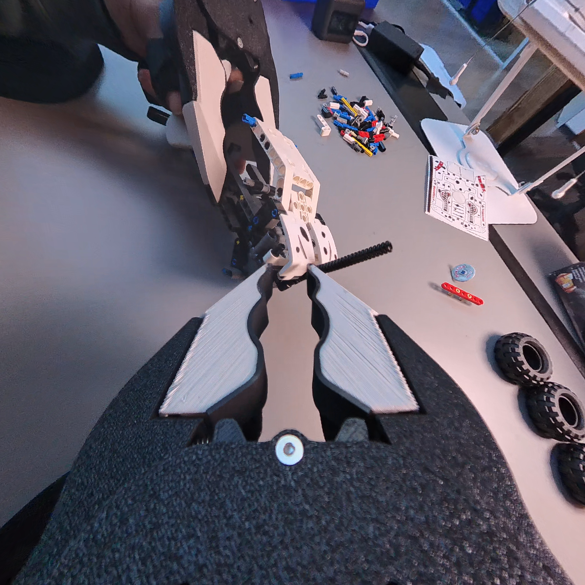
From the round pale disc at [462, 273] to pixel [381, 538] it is 33.1 centimeters.
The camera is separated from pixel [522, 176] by 195.0 centimeters.
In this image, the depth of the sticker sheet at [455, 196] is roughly 37.0 centimeters.
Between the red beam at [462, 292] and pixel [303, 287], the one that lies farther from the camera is the red beam at [462, 292].
